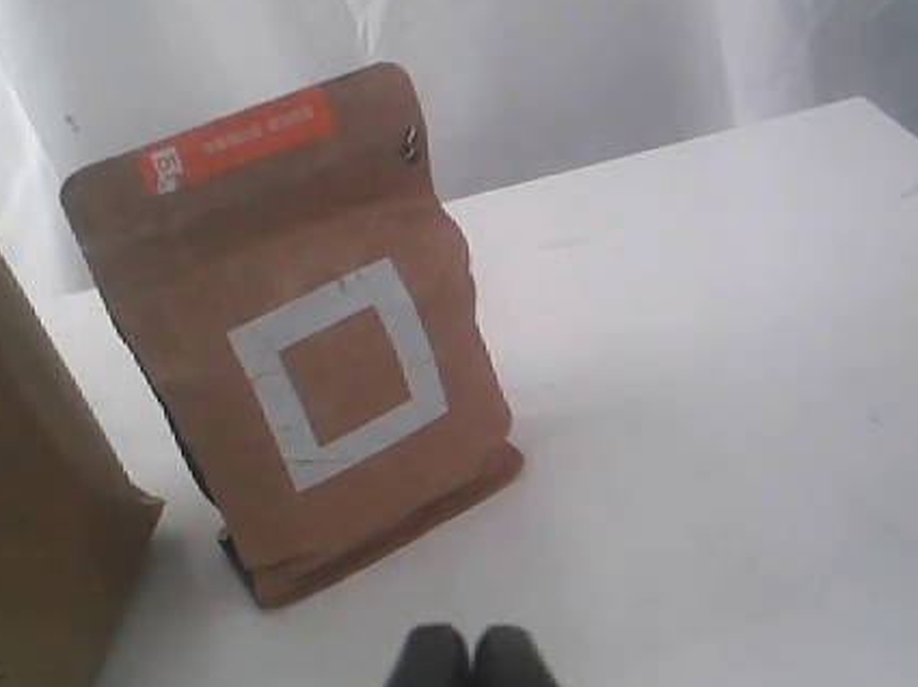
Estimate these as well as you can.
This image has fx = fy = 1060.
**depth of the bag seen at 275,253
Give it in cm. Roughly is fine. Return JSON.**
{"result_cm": 38}

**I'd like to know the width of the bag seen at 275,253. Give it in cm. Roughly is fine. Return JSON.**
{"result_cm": 13}

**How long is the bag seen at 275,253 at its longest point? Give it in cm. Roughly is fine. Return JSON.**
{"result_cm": 18}

